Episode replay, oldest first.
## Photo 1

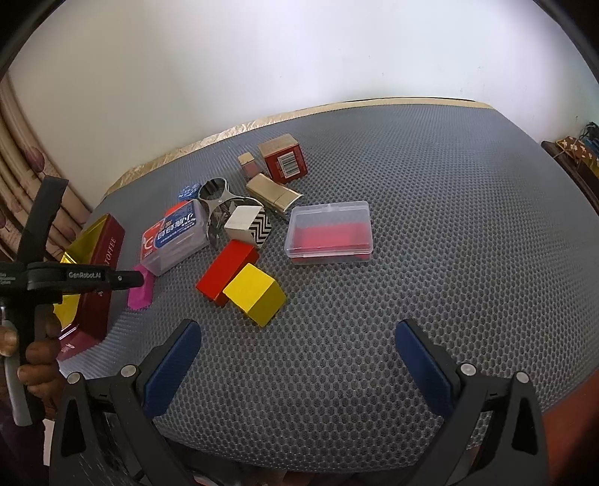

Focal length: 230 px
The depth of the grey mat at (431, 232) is 165 mm.
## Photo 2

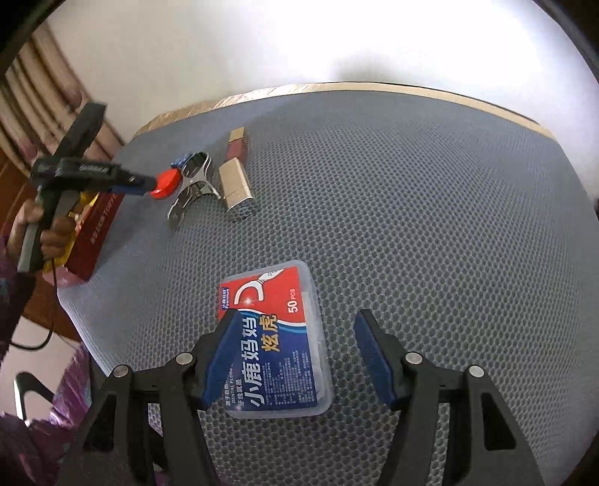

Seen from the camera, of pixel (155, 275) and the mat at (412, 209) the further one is pixel (155, 275).
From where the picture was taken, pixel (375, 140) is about 232 mm away.
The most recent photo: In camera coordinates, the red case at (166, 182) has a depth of 268 mm.
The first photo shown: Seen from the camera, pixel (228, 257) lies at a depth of 196 mm.
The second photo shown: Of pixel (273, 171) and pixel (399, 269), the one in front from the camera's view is pixel (399, 269).
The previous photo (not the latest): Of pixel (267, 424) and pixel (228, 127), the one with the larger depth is pixel (228, 127).
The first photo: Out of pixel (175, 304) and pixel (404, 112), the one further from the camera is pixel (404, 112).
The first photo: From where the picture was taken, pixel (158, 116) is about 439 mm away.
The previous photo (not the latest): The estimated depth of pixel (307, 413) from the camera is 118 mm.
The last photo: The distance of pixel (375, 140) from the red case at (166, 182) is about 275 mm.
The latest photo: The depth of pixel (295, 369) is 121 mm.
